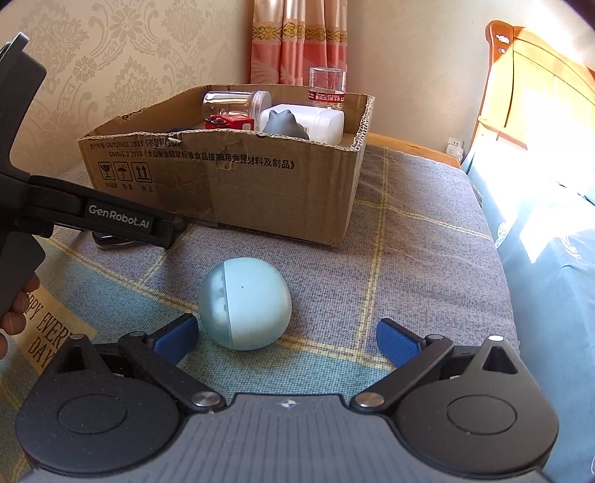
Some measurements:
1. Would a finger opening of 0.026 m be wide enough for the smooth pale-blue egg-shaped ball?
No
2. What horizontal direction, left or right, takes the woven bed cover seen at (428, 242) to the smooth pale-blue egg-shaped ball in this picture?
Left
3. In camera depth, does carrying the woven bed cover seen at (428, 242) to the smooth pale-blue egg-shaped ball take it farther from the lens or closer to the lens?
Closer
